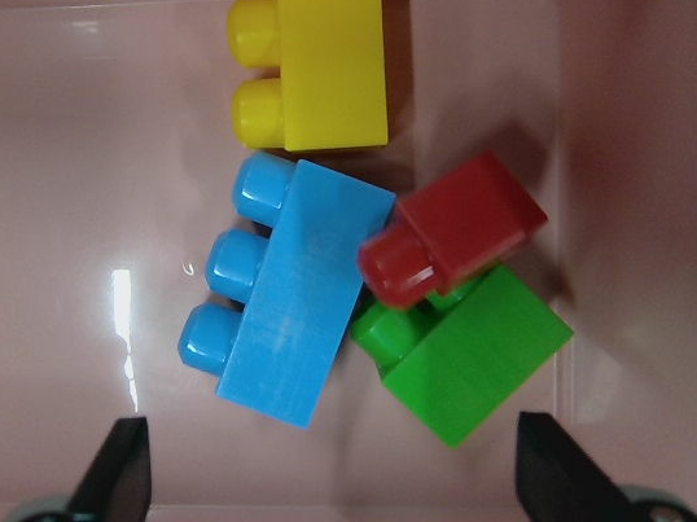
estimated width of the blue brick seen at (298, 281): 6 cm
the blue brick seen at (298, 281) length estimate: 9 cm
